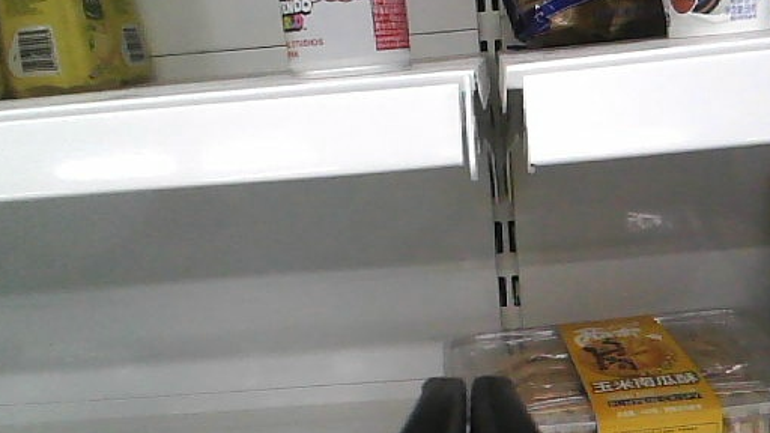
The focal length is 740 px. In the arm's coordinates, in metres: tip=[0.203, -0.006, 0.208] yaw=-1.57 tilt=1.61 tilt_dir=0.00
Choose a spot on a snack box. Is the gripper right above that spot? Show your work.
Snack box: pixel (651, 421)
Spot straight below the gripper: below the picture
Error right in the picture ≈ 0.088 m
Error up in the picture ≈ 0.266 m
Picture right, in the arm's axes = (cos(yaw), sin(yaw)) = (cos(-1.57), sin(-1.57)) = (0.001, -1.000)
Picture up, in the arm's axes = (-sin(yaw), cos(yaw)) = (1.000, 0.001)
Move = error right * picture right + error up * picture up = 0.088 * (0.001, -1.000) + 0.266 * (1.000, 0.001) = (0.266, -0.088) m
Target = tip + move = (0.203, -0.006) + (0.266, -0.088) = (0.469, -0.094) m
Length of the move = sqrt(0.266^2 + (-0.088)^2) = 0.280 m
Lined up (within 0.02 m)? 0.280 >= 0.02, so no
